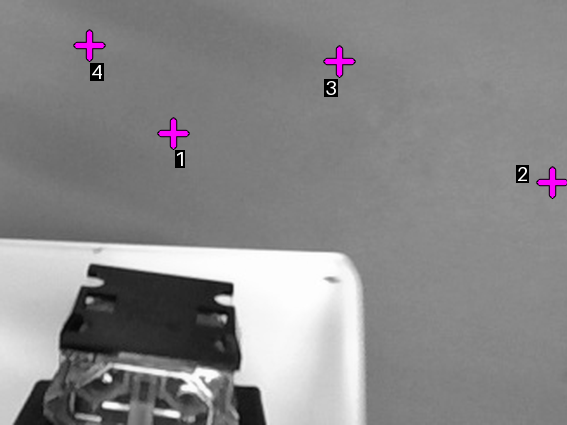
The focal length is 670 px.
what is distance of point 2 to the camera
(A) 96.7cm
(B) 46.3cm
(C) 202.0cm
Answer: B
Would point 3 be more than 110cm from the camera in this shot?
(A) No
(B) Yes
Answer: A
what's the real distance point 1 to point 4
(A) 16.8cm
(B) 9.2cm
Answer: B
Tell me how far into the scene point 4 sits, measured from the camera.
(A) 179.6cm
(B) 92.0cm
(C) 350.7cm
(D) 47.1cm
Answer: D
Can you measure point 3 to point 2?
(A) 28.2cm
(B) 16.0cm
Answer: B
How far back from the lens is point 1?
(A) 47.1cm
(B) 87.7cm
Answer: A
